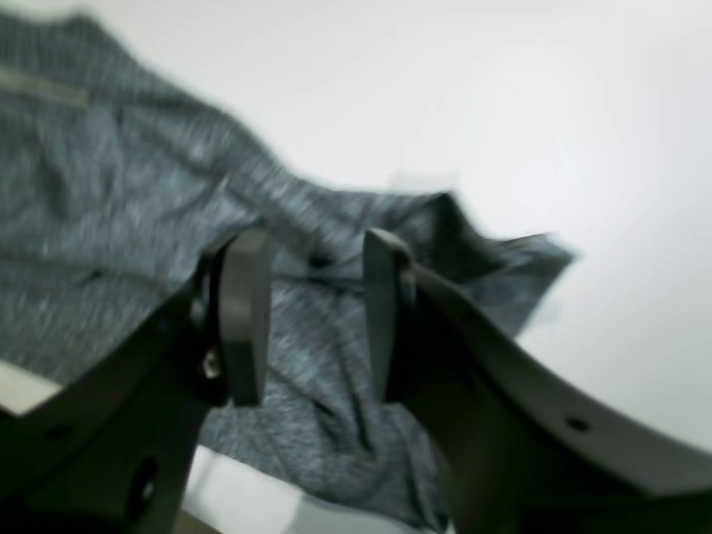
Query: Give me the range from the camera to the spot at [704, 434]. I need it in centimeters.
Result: roughly 28.7 cm
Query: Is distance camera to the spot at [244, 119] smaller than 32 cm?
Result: yes
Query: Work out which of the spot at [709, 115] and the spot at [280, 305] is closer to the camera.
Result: the spot at [280, 305]
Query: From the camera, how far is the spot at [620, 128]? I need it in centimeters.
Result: roughly 27.5 cm
